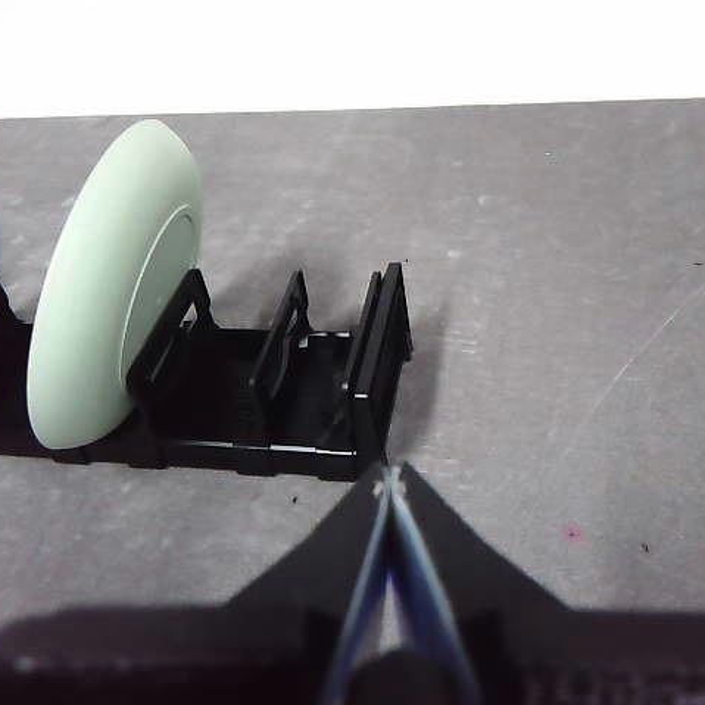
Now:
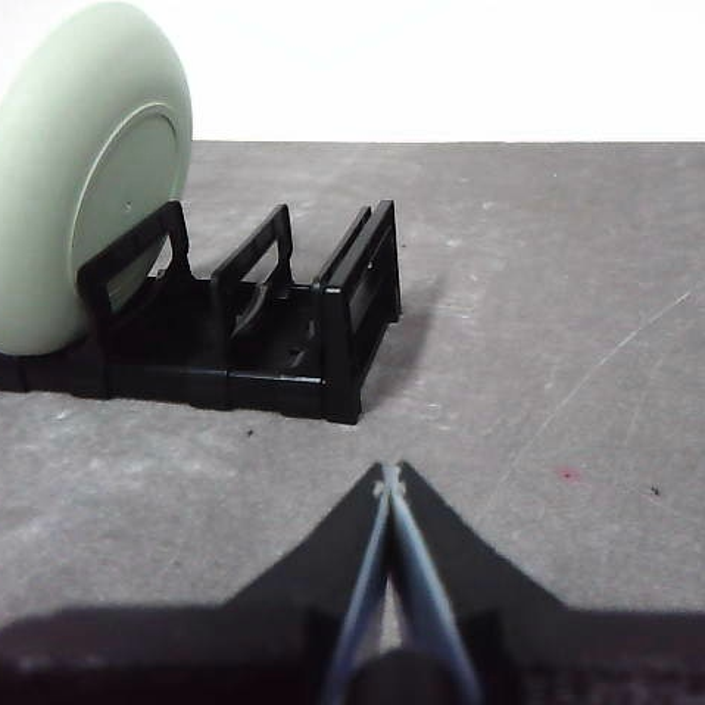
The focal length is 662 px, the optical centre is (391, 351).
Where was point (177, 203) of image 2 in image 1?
[197, 271]
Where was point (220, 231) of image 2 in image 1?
[228, 248]
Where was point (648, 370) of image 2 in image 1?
[639, 411]
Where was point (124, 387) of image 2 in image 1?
[176, 458]
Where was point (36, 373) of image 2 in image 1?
[94, 447]
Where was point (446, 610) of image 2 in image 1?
on the gripper
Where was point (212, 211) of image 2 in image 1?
[215, 219]
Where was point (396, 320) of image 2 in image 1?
[409, 358]
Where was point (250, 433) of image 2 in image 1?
[295, 500]
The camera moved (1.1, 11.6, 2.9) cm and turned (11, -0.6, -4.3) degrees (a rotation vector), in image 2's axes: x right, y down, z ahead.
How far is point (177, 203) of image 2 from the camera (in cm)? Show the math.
Match in image 1: (197, 271)
Lens distortion: small
Without the rotation = (197, 271) rotated by (-11, 0.6, 4.3) degrees = (208, 385)
Parallax in y = 385 - 203 = 182 px
Pixels from centre = 385 - 351 = 34 px
Depth = (focal length × move down - pixels from centre × move ahead) / parallax = (662 × 11.6 - 34 × 2.9) / 182 = (7679.2 - 98.6) / 182 = 7580.6 / 182 = 41.7 cm
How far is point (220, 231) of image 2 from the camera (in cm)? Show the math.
Match in image 1: (228, 248)
Lens distortion: small
Without the rotation = (228, 248) rotated by (-11, 0.6, 4.3) degrees = (241, 364)
Parallax in y = 364 - 231 = 133 px
Pixels from centre = 364 - 351 = 13 px
Depth = (focal length × move down - pixels from centre × move ahead) / parallax = (662 × 11.6 - 13 × 2.9) / 133 = (7679.2 - 37.7) / 133 = 7641.5 / 133 = 57.5 cm
